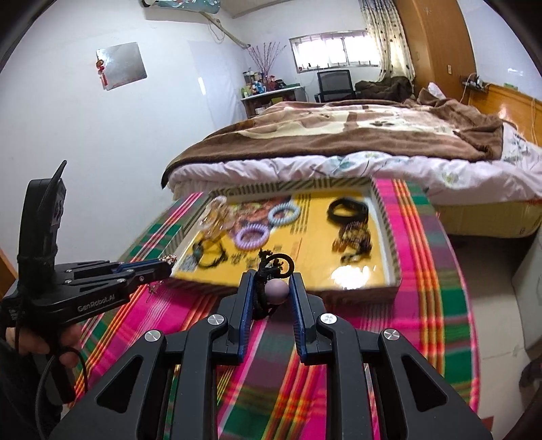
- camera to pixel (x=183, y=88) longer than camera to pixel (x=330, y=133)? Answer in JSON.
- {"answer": true}
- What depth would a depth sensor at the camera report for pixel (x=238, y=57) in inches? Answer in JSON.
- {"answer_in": 83.2}
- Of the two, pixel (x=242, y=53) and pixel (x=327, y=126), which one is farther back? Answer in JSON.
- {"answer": "pixel (x=242, y=53)"}
